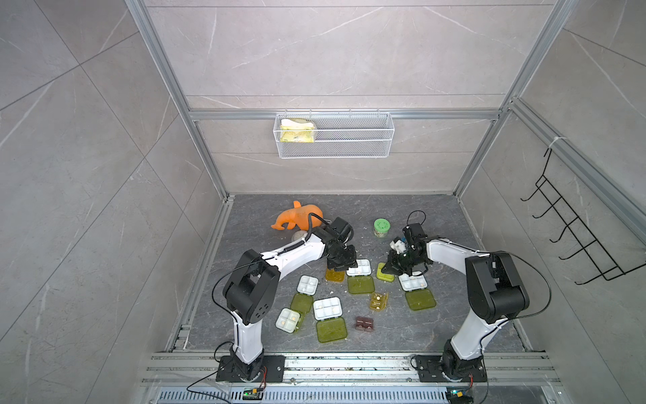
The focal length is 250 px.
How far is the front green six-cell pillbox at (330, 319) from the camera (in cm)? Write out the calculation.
Opposite edges: (317, 322), (342, 316)
Actual size ≈ 9.0 cm
Size in pixels = √((342 − 317)² + (322 − 316)²) = 26 px
Distance from the camera = focal length × actual size / size in pixels = 250 × 9.0 / 26 = 86.5 cm
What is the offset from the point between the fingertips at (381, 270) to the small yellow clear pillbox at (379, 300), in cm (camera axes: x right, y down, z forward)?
-2.1, 9.4, -5.2
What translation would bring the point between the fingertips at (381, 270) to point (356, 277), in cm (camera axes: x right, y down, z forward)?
-9.8, 2.8, 0.2
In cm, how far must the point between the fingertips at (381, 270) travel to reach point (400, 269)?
10.4
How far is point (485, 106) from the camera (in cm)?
92.8
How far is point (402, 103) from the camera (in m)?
0.918
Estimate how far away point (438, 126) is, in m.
0.993
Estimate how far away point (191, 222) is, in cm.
98.8
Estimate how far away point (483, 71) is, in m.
0.839
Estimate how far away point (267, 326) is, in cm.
83.9
